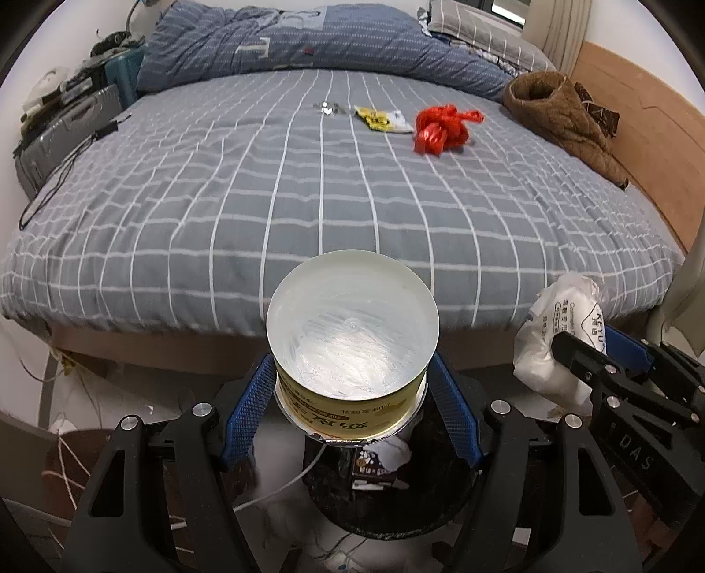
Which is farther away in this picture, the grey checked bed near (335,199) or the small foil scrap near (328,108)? The small foil scrap lies farther out.
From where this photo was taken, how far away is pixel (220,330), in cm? Somewhere near 22.7 centimetres.
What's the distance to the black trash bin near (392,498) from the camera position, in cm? I'd estimate 41.7 centimetres.
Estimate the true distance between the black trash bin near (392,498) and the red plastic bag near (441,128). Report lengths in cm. ~65.5 centimetres
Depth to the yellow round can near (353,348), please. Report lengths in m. That's 0.088 metres.
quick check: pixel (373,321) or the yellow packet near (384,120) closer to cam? Pixel (373,321) is closer.
